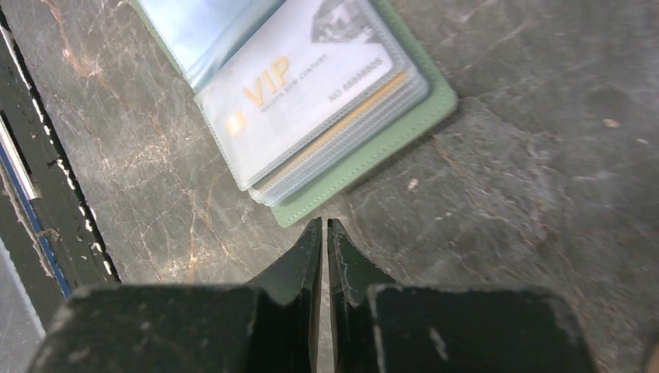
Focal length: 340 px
Operator: How far back from the lens is the point at (493,15)? Use inches.
Robot: About 5.0 in.
Operator: Please estimate how far the point at (383,215) lies from the point at (250,177). Use inches.
Robot: About 2.6 in.
Operator: How far do you reckon the point at (246,176) is from the point at (347,80)? Use inches.
Robot: About 2.5 in.
Operator: distance camera the point at (347,80)
Use inches.
Robot: About 5.2 in.
Operator: Find the distance between the point at (161,53) and the point at (493,15). Use inches.
Robot: About 6.7 in.
